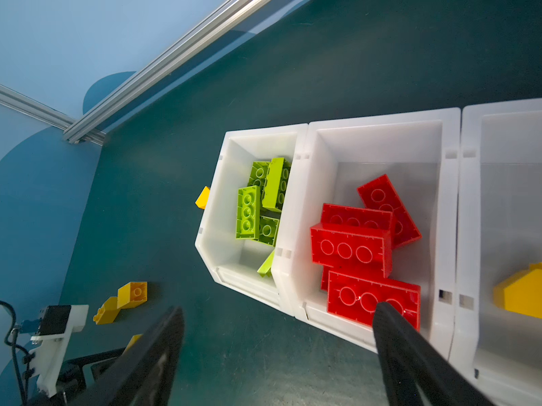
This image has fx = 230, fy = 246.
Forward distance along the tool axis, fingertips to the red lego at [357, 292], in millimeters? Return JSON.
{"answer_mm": 61}

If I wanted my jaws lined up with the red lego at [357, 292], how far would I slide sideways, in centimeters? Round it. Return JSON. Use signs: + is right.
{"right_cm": 7}

